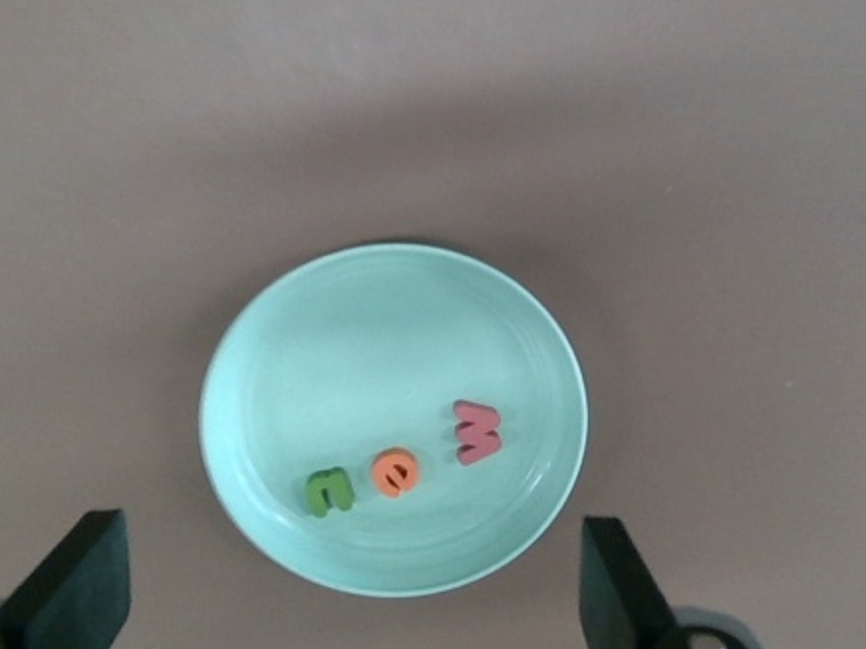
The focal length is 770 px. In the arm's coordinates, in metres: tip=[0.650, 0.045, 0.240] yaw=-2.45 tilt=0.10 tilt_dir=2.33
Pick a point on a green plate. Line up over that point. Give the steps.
Green plate: at (370, 348)
Going straight down, the gripper lands at: (383, 269)
Offset right in the image ~ -0.007 m
Offset up in the image ~ -0.045 m
Image right, in the arm's axes = (cos(yaw), sin(yaw)) = (cos(-2.45), sin(-2.45)) = (-0.770, -0.638)
Image up, in the arm's axes = (-sin(yaw), cos(yaw)) = (0.638, -0.770)
Move = offset right * image right + offset up * image up = -0.007 * (-0.770, -0.638) + (-0.045) * (0.638, -0.770) = (-0.023, 0.039) m
Target = tip + move = (0.650, 0.045) + (-0.023, 0.039) = (0.627, 0.084) m
Length of the move = sqrt((-0.023)**2 + 0.039**2) = 0.045 m
Lined up before the move (within 0.02 m)? 0.045 >= 0.02, so no
